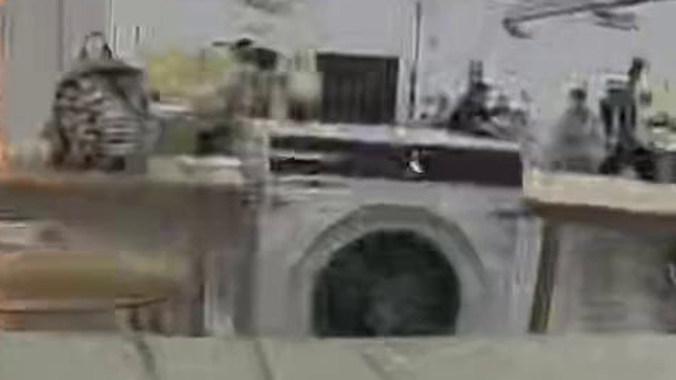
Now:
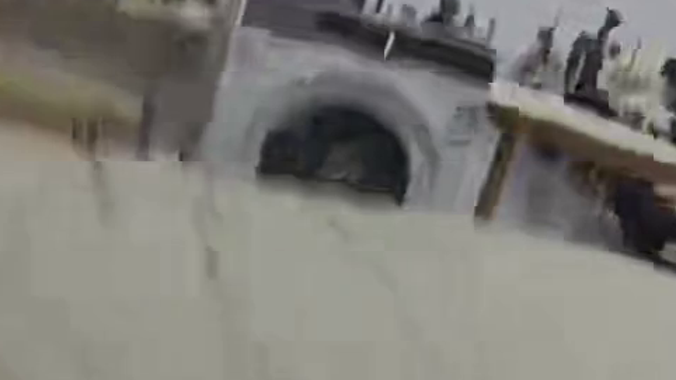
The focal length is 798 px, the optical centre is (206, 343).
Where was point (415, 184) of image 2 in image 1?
[467, 301]
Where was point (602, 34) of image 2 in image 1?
[630, 81]
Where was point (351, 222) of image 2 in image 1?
[399, 367]
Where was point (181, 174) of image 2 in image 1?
[230, 352]
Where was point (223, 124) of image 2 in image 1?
[270, 277]
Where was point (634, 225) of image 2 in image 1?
out of view
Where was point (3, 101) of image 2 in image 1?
[54, 285]
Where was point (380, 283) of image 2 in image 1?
out of view
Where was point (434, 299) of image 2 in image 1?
out of view
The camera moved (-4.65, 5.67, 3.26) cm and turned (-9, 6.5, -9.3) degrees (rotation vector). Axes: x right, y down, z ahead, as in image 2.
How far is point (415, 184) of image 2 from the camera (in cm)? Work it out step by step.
Same point in image 1: (467, 301)
Lens distortion: too large to triangulate
Depth by eye ≈ 174.5 cm
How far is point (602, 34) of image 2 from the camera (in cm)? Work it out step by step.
Same point in image 1: (630, 81)
Lens distortion: too large to triangulate
Depth by eye ≈ 611.2 cm
